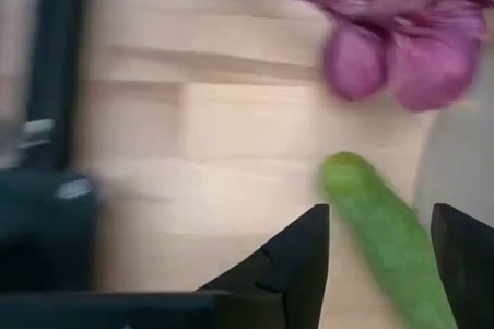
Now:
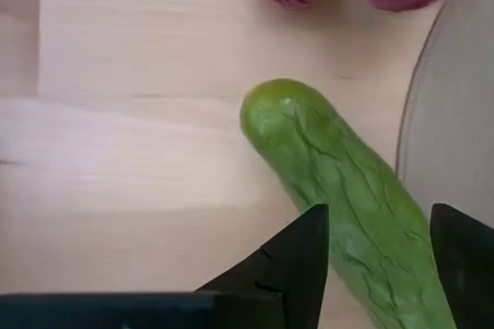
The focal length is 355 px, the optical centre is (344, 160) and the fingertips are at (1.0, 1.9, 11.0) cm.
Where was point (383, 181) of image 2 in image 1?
[405, 219]
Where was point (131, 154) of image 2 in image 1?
[238, 195]
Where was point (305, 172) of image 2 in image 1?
[360, 214]
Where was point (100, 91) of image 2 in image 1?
[221, 153]
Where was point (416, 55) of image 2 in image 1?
[427, 131]
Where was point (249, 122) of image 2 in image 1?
[326, 181]
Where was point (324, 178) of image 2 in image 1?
[371, 218]
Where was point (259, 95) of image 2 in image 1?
[333, 163]
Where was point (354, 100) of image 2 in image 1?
[385, 160]
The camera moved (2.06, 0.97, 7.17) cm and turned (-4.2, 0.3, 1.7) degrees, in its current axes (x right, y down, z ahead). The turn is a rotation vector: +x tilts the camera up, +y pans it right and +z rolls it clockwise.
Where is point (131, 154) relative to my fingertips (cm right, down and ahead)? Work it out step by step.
Match in image 1: (238, 195)
Lens distortion: small
With the camera's turn undone = (238, 195) rotated by (4.2, -0.3, -1.7) degrees = (237, 172)
Disparity in x = 237 − 131 = 106 px
Pixels from centre = 237 − 344 = -107 px
Depth = (focal length × move right − pixels from centre × move ahead) / disparity = (355 × 2.06 − (-107) × 7.17) / 106 = (731.3 − (-767.19)) / 106 = 1498.49 / 106 = 14.1 cm
Right of the camera = (x − centre x) × depth / focal length = (131 − 344) × 14.1 / 355 = -8.5 cm
Down from the camera = (y − centre y) × depth / focal length = (154 − 160) × 14.1 / 355 = -0.2 cm
From the fingertips = (right, down, depth) − fingertips = (-8.5, -0.2, 14.1) − (1.0, 1.9, 11.0) = (-9.5, -2.1, 3.1) cm
Between the fingers? no
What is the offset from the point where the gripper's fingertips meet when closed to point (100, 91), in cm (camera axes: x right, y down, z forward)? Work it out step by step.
Match in image 1: (221, 153)
Lens distortion: small
With the camera's turn undone = (221, 153) rotated by (4.2, -0.3, -1.7) degrees = (218, 131)
Disparity in x = 218 − 100 = 118 px
Pixels from centre = 218 − 344 = -126 px
Depth = (focal length × move right − pixels from centre × move ahead) / disparity = (355 × 2.06 − (-126) × 7.17) / 118 = (731.3 − (-903.42)) / 118 = 1634.72 / 118 = 13.9 cm
Right of the camera = (x − centre x) × depth / focal length = (100 − 344) × 13.9 / 355 = -9.6 cm
Down from the camera = (y − centre y) × depth / focal length = (91 − 160) × 13.9 / 355 = -2.7 cm
From the fingertips = (right, down, depth) − fingertips = (-9.6, -2.7, 13.9) − (1.0, 1.9, 11.0) = (-10.6, -4.6, 2.9) cm
Between the fingers? no
